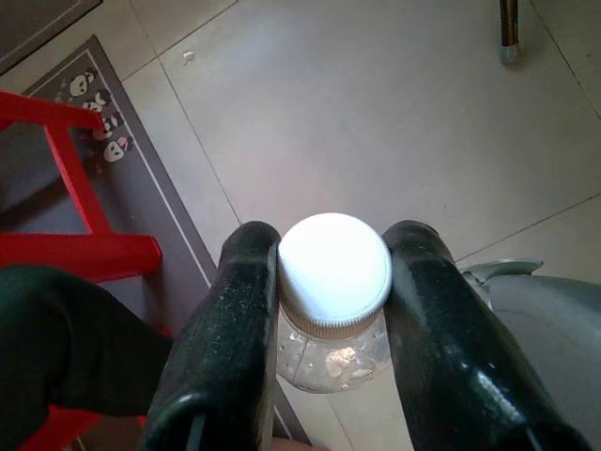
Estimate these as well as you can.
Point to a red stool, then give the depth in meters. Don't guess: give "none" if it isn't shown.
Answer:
(80, 197), 0.637 m
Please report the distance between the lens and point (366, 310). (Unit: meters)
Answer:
0.079 m
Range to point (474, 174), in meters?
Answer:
0.620 m
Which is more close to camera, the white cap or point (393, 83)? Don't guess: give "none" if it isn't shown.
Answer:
the white cap
